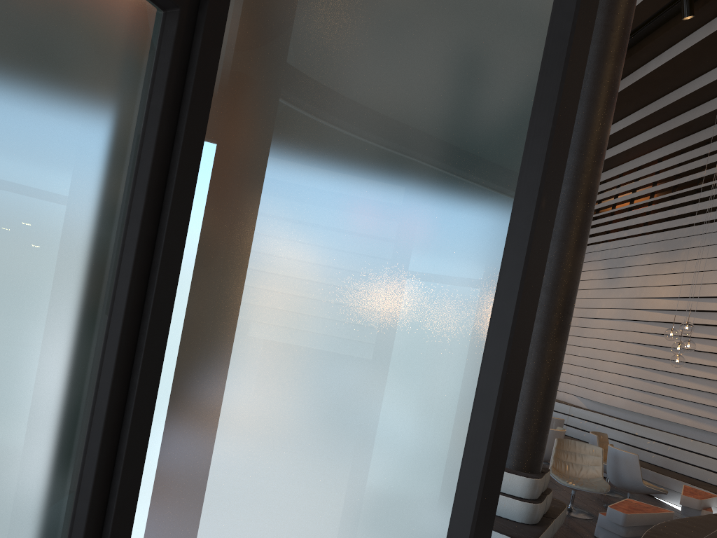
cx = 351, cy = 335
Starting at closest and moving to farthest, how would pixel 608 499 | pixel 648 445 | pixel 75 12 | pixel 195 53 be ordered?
1. pixel 75 12
2. pixel 195 53
3. pixel 608 499
4. pixel 648 445

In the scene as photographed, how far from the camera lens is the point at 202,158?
87 cm

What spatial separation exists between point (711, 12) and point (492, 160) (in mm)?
8427

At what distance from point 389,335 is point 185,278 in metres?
0.33

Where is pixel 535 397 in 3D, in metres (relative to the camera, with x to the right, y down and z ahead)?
(1.51, 0.51, 5.06)

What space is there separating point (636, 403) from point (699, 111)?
438 centimetres

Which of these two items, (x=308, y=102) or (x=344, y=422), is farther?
(x=308, y=102)

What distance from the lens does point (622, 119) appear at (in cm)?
1023

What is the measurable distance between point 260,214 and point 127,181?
6.7 inches

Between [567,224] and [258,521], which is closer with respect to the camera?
[258,521]

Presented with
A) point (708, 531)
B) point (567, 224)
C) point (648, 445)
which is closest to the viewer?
point (567, 224)

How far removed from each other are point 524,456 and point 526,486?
27 centimetres

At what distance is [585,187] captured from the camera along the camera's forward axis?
5.01 m

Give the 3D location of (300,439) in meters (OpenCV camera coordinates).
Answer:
(-0.06, 0.13, 0.77)

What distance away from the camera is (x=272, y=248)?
81 centimetres

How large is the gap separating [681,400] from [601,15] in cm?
605

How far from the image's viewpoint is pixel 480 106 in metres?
0.67

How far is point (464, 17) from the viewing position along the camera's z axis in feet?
2.27

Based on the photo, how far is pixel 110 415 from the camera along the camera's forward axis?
2.54 feet

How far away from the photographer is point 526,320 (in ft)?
2.03

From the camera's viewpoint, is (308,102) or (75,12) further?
(308,102)

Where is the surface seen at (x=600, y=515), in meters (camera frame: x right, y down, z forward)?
(2.48, 1.79, 6.14)

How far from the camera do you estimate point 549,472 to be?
17.6 feet
